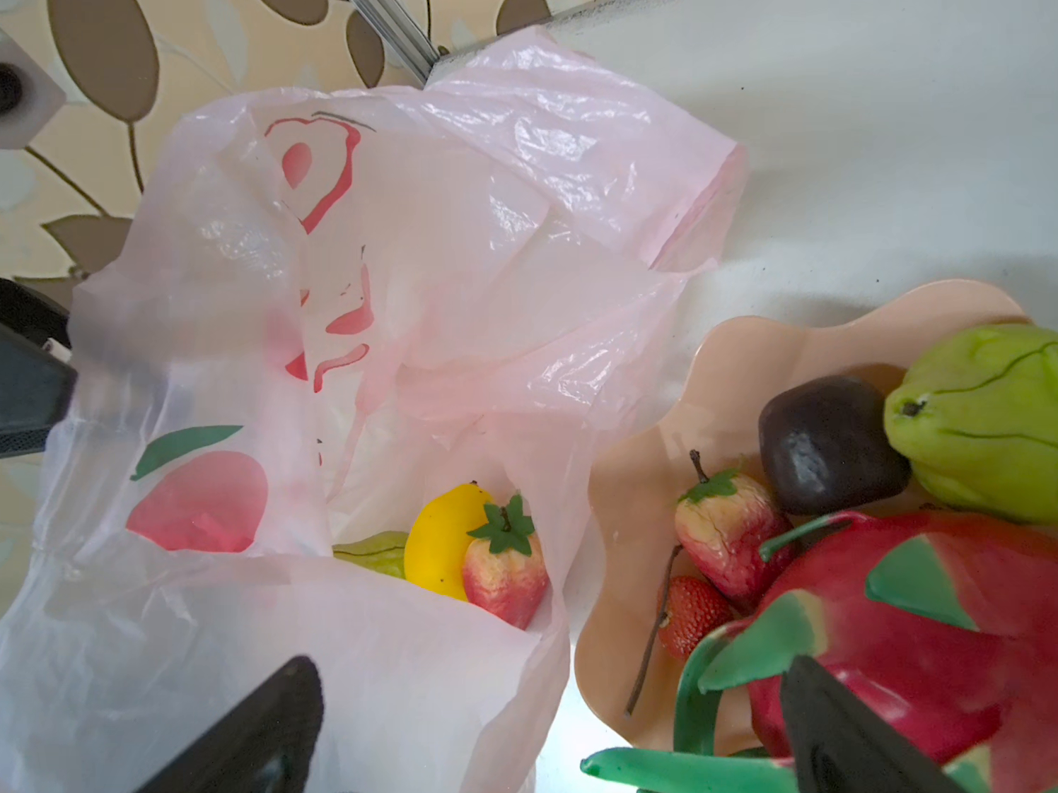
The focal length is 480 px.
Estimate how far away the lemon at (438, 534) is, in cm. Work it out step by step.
Physical span ≈ 4.2 cm
Edges: (412, 528), (471, 542)
Span in the image = √((471 − 412)² + (542 − 528)²) = 61 px
Distance from the camera = focal length × physical span / span in the image = 480 × 4.2 / 61 = 33.0 cm
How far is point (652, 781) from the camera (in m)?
0.184
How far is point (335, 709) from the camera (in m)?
0.201
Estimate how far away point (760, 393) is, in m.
0.256
